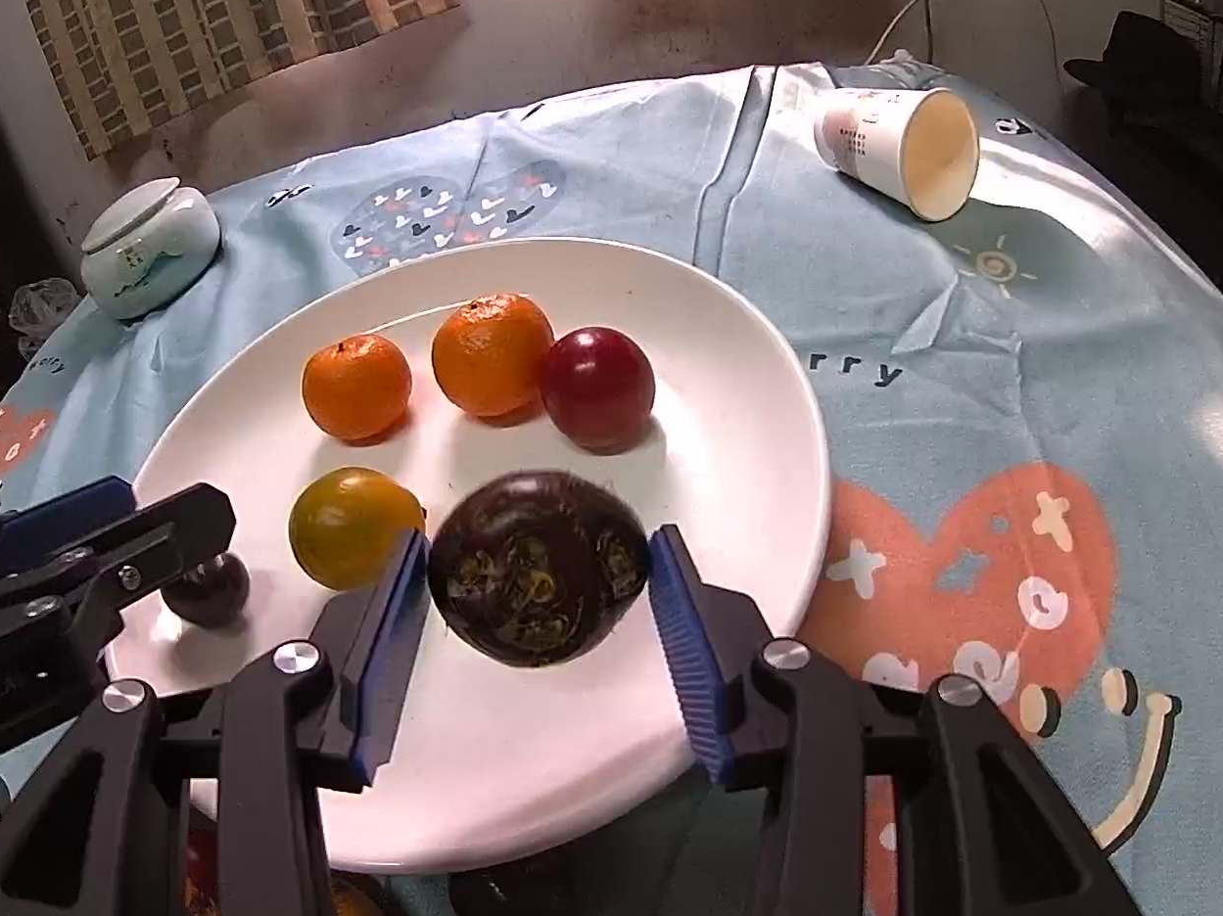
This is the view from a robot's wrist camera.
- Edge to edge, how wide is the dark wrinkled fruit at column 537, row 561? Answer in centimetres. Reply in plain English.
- Maybe 3.8 cm.
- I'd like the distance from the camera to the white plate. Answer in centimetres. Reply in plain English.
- Maybe 13.3 cm.
